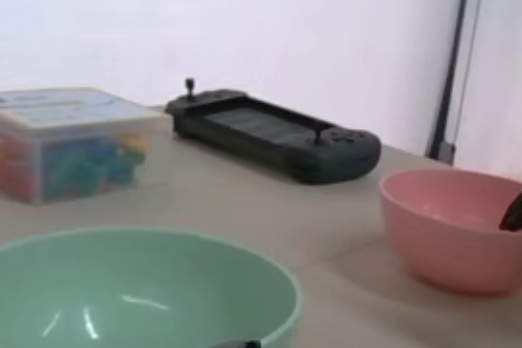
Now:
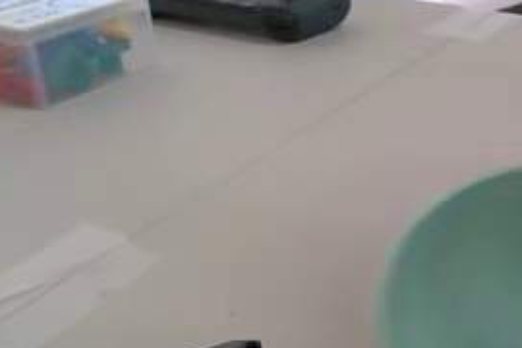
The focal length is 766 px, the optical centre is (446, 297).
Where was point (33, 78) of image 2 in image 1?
[34, 174]
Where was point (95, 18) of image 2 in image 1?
[113, 129]
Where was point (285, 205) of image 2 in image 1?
out of view
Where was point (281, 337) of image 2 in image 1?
out of view
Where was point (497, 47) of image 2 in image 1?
hidden
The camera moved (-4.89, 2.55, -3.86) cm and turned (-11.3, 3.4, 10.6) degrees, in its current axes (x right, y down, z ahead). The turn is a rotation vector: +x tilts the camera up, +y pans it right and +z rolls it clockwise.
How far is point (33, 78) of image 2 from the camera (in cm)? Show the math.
Same point in image 1: (34, 174)
Lens distortion: too large to triangulate
Estimated depth ≈ 52.4 cm
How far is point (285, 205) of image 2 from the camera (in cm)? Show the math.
Same point in image 1: out of view, so can't triangulate
Estimated depth ≈ 40.8 cm
